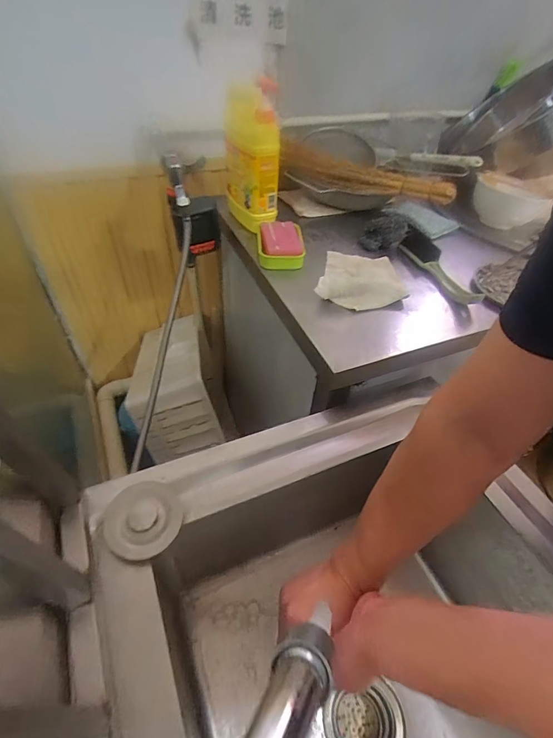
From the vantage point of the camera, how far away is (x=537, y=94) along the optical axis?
35.06 inches

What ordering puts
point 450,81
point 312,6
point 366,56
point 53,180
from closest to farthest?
point 312,6
point 53,180
point 366,56
point 450,81

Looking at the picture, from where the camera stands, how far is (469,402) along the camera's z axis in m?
0.331

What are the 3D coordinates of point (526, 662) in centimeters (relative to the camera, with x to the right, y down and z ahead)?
(18.6, 21.8, 28.3)

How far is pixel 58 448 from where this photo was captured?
39.05 inches

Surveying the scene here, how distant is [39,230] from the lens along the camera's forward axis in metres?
0.814

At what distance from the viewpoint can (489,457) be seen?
13.19 inches

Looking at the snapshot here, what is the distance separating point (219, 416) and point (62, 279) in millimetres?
630

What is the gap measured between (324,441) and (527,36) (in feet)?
3.571

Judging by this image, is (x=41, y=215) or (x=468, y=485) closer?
(x=468, y=485)

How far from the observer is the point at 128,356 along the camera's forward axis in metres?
1.169

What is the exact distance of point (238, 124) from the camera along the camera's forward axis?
0.617 meters

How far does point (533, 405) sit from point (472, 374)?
50mm

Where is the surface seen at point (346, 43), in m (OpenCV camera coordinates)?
(0.141, -0.651, 0.763)

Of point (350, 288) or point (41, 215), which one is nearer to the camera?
point (350, 288)

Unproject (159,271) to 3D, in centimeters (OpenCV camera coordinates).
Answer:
(-31.5, -26.2, 102.3)

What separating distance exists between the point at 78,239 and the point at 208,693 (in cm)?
88.3

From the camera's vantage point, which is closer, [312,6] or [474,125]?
[312,6]

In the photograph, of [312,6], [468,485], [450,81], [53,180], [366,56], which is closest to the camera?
[468,485]

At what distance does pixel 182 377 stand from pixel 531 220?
79.0cm

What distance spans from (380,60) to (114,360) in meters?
1.023

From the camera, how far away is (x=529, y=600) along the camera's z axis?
1.541ft

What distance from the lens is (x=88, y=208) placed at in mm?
795
